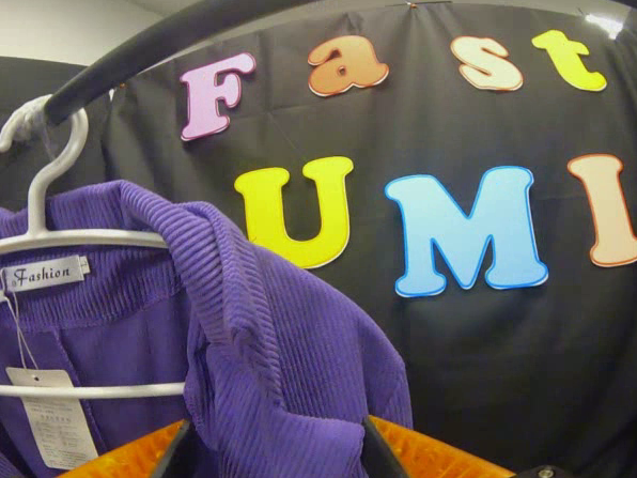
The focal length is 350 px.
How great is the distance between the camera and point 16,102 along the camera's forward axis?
2.532ft

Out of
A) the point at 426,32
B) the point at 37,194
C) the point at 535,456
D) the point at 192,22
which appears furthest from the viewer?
the point at 426,32

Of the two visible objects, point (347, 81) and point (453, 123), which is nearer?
point (453, 123)

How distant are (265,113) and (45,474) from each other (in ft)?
3.406

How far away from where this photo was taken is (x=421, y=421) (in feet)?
2.276

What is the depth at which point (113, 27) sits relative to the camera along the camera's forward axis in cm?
151.1

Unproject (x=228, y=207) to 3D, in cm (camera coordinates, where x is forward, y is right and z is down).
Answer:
(95.2, -25.5, -10.3)

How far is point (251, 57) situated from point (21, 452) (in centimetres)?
122.6

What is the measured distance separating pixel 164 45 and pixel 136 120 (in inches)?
48.00

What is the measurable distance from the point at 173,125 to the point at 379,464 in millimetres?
1199

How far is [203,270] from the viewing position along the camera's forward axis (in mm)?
128

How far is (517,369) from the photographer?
25.75 inches

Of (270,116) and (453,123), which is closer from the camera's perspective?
(453,123)

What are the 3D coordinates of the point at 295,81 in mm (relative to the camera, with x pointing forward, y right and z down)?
(951, -55, -546)

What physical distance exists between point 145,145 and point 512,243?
115.1 cm

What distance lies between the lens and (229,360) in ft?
0.433

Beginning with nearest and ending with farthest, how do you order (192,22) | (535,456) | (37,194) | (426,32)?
(192,22), (37,194), (535,456), (426,32)

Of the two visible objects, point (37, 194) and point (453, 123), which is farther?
point (453, 123)

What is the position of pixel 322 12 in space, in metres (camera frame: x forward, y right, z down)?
(0.959, 0.045, -0.900)

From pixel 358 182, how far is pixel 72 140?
0.759 metres

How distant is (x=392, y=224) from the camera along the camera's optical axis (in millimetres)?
813

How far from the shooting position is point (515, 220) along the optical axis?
712 mm

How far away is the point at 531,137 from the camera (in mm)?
726
